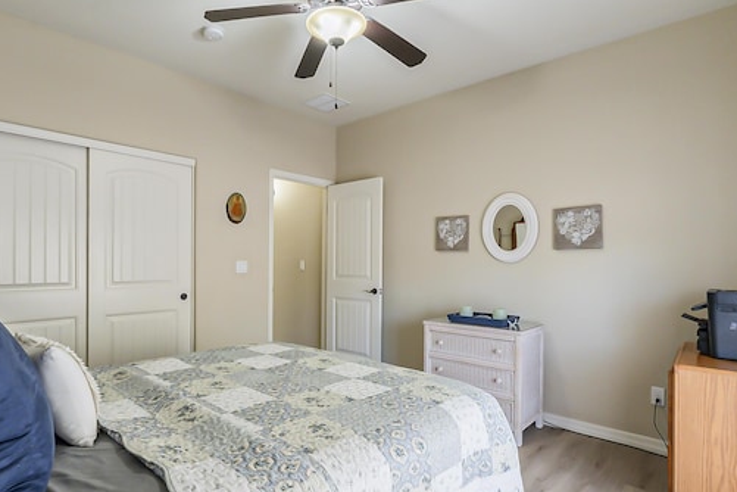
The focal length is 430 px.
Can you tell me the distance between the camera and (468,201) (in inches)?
140

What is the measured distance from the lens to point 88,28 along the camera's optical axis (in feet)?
8.70

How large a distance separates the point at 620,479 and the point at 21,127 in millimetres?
3941

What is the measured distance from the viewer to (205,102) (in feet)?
11.2

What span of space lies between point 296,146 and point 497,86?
1.86 metres

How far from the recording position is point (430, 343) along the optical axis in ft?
10.6

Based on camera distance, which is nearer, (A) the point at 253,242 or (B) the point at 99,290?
(B) the point at 99,290

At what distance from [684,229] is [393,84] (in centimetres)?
224

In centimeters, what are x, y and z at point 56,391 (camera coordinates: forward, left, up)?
(103, 79, -37)

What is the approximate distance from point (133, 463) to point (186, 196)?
2598 mm

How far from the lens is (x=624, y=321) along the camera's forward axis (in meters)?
2.80

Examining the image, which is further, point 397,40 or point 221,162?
point 221,162

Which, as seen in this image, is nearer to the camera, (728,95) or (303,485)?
(303,485)

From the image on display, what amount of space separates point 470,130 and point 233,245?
2.17 metres

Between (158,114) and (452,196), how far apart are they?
7.77 ft

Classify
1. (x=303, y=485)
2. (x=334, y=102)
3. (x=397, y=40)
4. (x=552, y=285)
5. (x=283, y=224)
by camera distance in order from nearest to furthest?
1. (x=303, y=485)
2. (x=397, y=40)
3. (x=552, y=285)
4. (x=334, y=102)
5. (x=283, y=224)

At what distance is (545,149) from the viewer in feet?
10.4

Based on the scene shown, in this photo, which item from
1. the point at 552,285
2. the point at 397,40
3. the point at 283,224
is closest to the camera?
the point at 397,40

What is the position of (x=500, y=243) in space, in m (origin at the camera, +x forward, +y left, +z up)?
(3.35, -1.01, 0.01)

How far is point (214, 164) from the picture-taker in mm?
3460

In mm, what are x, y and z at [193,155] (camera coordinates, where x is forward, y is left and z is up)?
(3330, 1372, 701)

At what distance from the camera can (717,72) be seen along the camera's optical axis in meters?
2.57

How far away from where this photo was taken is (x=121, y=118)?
2948mm
